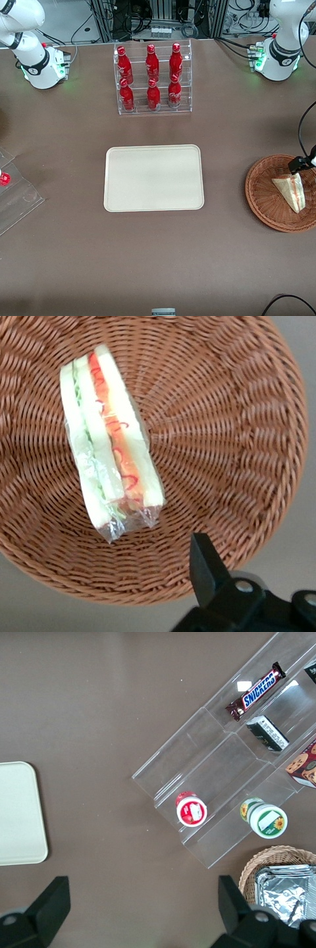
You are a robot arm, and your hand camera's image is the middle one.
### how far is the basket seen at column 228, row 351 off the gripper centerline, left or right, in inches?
4.3 inches right, approximately.

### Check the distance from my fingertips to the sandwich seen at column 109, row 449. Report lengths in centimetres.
Something like 7.1 centimetres.

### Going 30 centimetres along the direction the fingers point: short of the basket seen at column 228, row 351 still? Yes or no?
no

